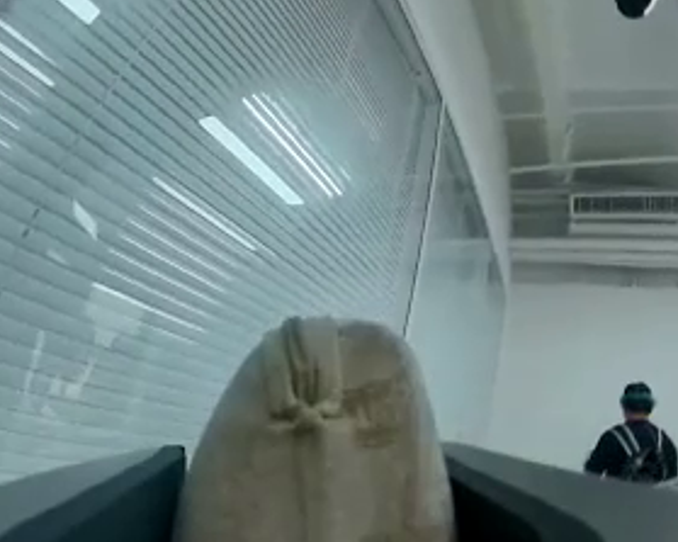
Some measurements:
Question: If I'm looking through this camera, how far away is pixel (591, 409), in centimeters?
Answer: 221.7 cm

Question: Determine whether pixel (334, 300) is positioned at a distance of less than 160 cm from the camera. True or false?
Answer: True

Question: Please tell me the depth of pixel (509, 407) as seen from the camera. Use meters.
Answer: 2.473 m

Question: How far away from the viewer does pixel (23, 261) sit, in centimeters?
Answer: 27.5 cm

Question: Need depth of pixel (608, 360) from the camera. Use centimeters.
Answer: 228.9 cm

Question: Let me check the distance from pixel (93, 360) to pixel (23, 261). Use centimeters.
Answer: 13.6 cm

